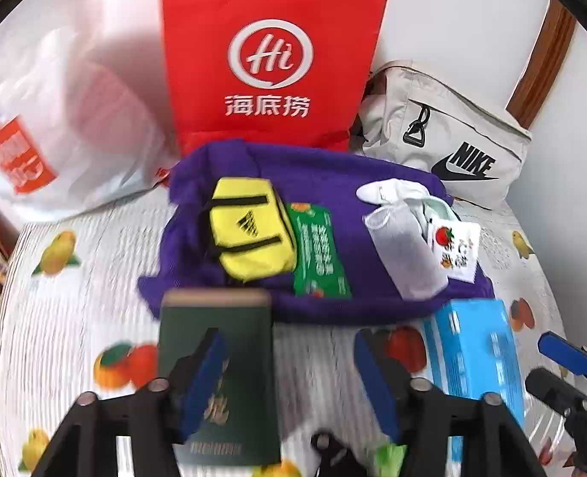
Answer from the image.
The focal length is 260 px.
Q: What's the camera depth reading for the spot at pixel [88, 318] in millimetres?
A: 193 mm
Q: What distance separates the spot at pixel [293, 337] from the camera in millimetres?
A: 221 mm
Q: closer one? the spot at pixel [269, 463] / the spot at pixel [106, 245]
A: the spot at pixel [269, 463]
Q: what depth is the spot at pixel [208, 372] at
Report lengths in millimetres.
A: 87 mm
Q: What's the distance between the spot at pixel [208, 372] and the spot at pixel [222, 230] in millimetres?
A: 159 mm
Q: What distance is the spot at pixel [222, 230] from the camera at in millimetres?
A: 232 mm
